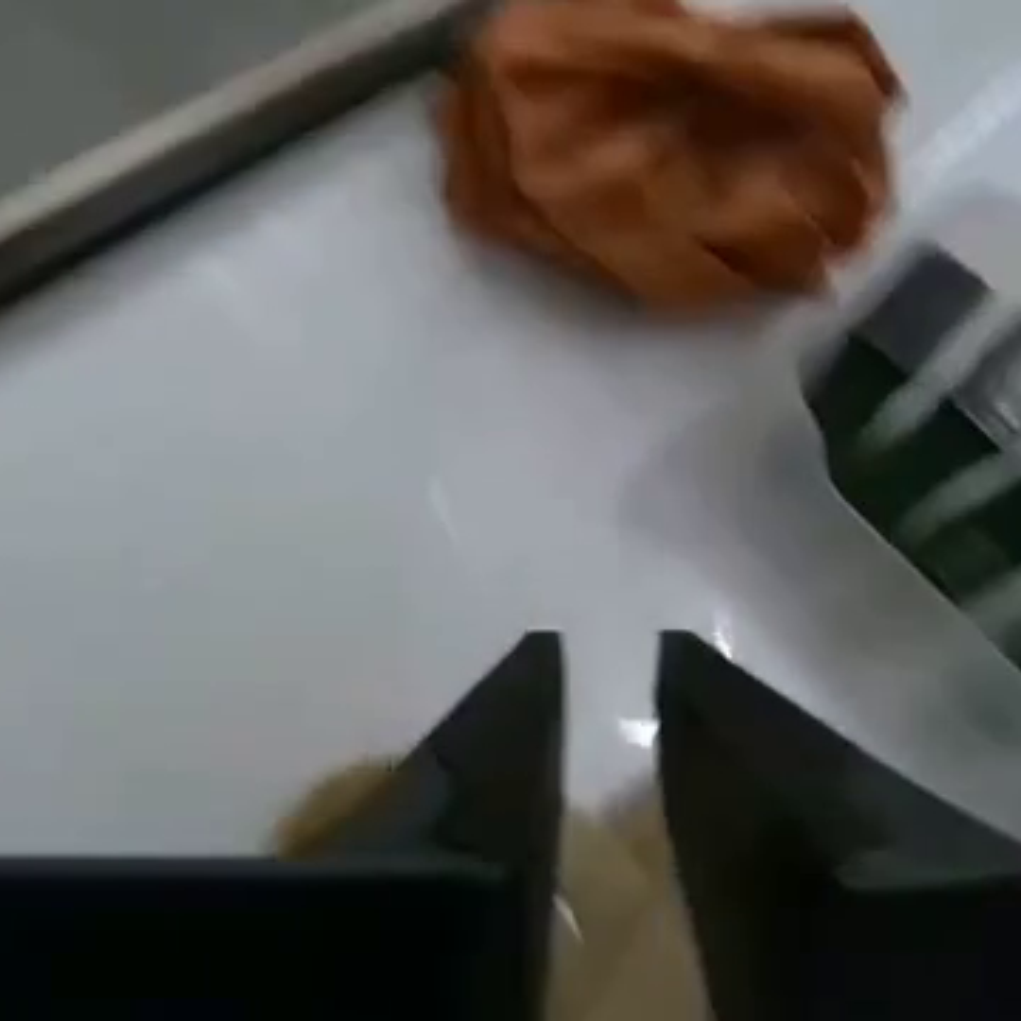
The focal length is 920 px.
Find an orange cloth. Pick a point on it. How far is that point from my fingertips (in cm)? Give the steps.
Where the fingertips would meet: at (618, 679), depth ≈ 11.0 cm
Orange cloth: at (662, 131), depth ≈ 35.7 cm
Ahead = object depth − fingertip depth = 35.7 − 11.0 = 24.7 cm
Right of the fingertips ≈ 4.0 cm
Down from the fingertips ≈ -17.0 cm
Straight-line distance = √(ahead² + right² + down²) = √(24.7² + 4.0² + (-17.0)²) = 30.3 cm
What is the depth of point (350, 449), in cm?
34.3
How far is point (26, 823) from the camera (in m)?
0.280
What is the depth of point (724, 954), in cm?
7.9
